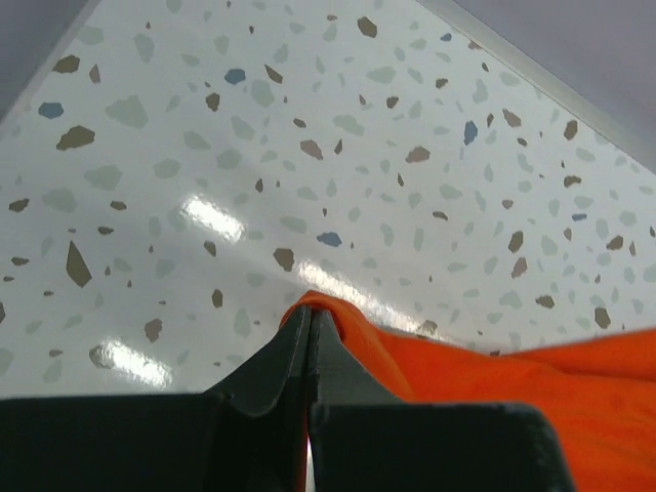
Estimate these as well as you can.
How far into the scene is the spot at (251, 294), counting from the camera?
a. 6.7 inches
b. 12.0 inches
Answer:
b
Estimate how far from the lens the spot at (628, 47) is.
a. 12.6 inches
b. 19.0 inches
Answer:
a
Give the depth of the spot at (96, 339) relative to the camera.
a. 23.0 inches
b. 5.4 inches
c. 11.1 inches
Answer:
c
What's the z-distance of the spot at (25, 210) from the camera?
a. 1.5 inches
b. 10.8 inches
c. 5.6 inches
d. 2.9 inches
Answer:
b
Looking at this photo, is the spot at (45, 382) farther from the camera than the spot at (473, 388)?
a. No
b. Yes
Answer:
a
